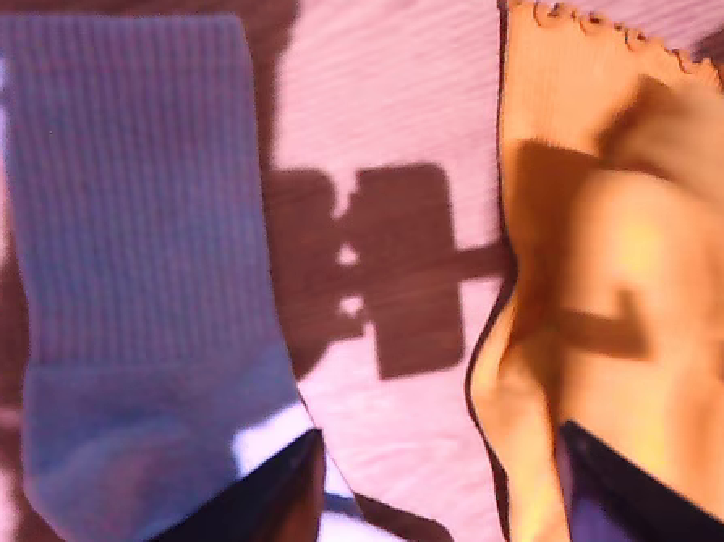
does pixel (x=101, y=151) sit further than 93 millimetres away from the lens
yes
From where this photo was taken, how far away is pixel (x=235, y=389)? Measure in mm. Roughly is fine.
about 223 millimetres
What's the depth to pixel (x=357, y=350)? Measure in mm. Roughly is fine.
about 238 millimetres
Work out how far pixel (x=357, y=350) is from pixel (x=692, y=311). Measure in mm. Roughly is fine.
about 102 millimetres
